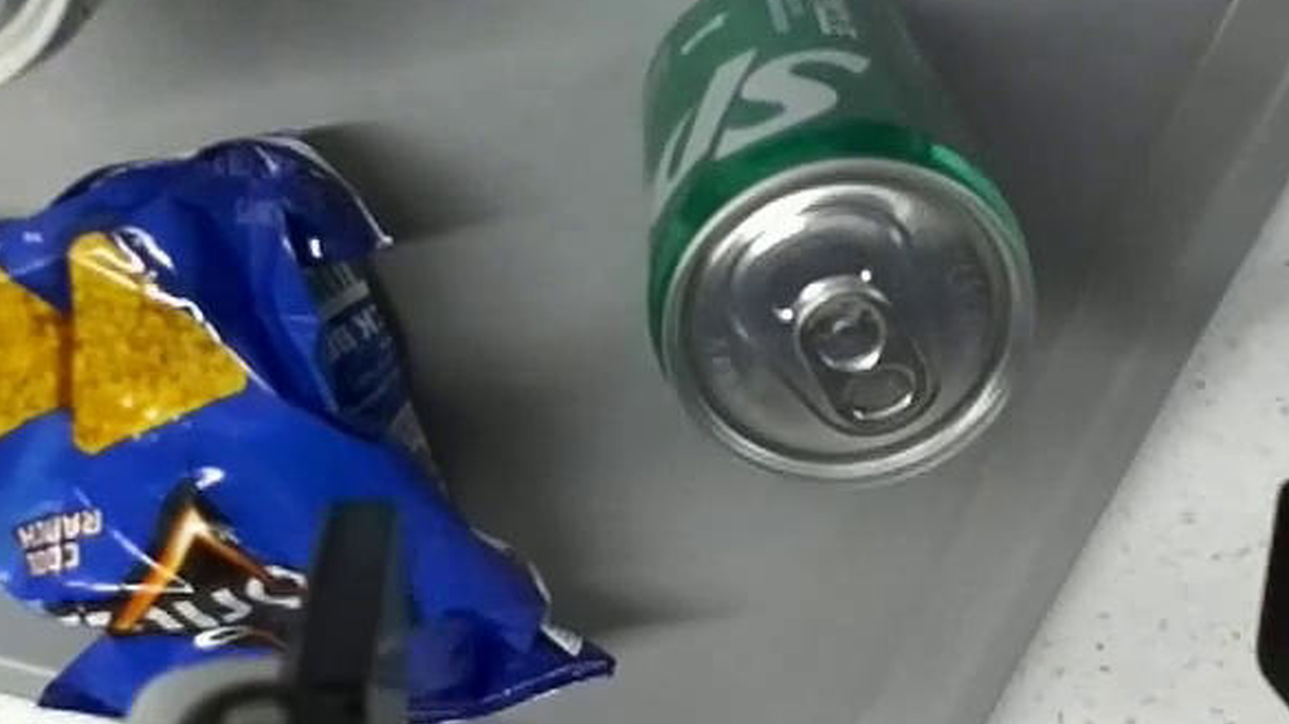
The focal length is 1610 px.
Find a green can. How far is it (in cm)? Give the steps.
Pixel: (836, 243)
Edge pixels: (650, 228), (1015, 218)
Size in the image = sqrt((1015 - 650)^2 + (228 - 218)^2) = 365 px
Real size ≈ 5.2 cm
Distance = focal length * real size / size in the image = 1610 * 5.2 / 365 = 22.9 cm
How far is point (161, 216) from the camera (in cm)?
30.9
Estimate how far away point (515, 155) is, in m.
0.34
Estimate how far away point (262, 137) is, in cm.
31.2
